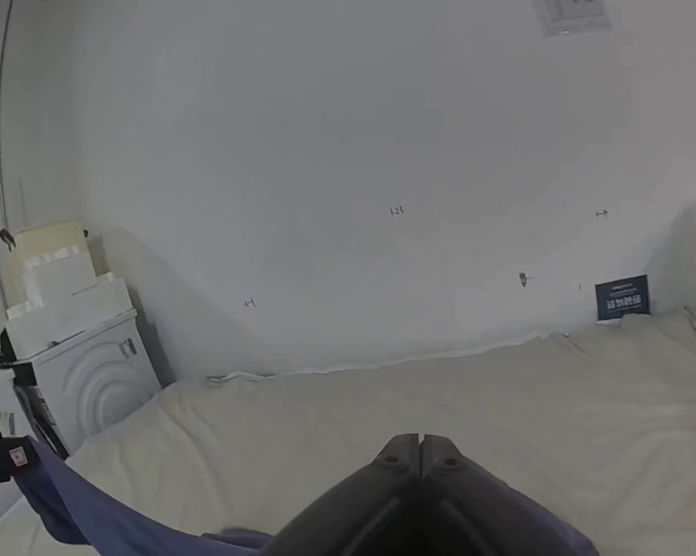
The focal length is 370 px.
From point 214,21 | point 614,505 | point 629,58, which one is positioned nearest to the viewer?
point 614,505

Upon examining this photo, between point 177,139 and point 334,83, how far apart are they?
70.3cm

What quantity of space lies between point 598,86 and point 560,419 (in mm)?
926

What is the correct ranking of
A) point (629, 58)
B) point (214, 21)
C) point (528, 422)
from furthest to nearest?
point (214, 21), point (629, 58), point (528, 422)

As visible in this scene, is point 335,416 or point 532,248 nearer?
point 335,416

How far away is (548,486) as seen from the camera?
0.46 meters

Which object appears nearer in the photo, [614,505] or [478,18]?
[614,505]

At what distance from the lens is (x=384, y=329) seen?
1229 mm

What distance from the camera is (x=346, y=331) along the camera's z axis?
4.200 feet

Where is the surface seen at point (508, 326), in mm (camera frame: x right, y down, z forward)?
(495, 155, 1076)

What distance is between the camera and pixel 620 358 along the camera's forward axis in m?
0.70

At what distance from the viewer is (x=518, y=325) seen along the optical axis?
3.494 ft

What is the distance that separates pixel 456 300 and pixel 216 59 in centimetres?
124.9

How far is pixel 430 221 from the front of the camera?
3.596ft

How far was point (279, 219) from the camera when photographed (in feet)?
4.20

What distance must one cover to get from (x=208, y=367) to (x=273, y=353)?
15.08 inches

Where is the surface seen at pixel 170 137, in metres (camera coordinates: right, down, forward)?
(-0.756, -0.566, 1.389)

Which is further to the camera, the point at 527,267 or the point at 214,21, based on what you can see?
the point at 214,21

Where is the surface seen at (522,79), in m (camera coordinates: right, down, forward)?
(0.478, -0.585, 0.898)

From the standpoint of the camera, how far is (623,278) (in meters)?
0.91

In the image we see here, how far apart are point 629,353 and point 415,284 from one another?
2.171ft

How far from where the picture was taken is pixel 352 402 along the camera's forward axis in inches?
37.58

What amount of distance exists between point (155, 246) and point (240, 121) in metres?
0.68
